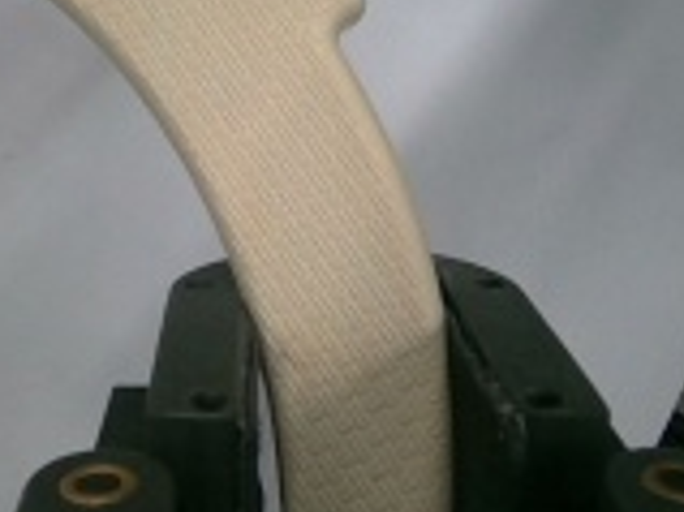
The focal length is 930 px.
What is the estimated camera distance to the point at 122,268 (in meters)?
0.133

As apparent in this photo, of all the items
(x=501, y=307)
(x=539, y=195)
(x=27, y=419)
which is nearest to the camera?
(x=501, y=307)

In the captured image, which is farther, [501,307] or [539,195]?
[539,195]

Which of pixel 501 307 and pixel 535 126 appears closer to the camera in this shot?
pixel 501 307

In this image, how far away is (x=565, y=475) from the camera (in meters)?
0.073

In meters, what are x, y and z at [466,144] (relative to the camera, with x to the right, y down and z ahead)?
(0.020, -0.018, 0.157)

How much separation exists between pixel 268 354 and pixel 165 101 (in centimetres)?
2.4

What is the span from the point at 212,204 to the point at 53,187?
64 millimetres

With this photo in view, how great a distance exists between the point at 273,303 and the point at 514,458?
0.023 meters

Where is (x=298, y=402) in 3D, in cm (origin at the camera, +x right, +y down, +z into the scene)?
(-0.4, 1.3, 8.0)

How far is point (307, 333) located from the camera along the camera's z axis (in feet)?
0.259

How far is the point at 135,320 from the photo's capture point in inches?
5.15

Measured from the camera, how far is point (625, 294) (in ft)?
0.505

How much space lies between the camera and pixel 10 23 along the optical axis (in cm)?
14.4

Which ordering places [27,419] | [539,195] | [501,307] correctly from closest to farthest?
[501,307], [27,419], [539,195]

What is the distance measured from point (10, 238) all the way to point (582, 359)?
88mm

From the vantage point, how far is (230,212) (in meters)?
0.080

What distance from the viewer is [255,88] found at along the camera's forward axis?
3.18 inches

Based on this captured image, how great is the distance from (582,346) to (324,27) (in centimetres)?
8.4

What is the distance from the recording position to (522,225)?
15.4 centimetres

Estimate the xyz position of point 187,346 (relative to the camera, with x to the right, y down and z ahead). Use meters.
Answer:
(-0.013, 0.008, 0.078)

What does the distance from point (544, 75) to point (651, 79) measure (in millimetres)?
21
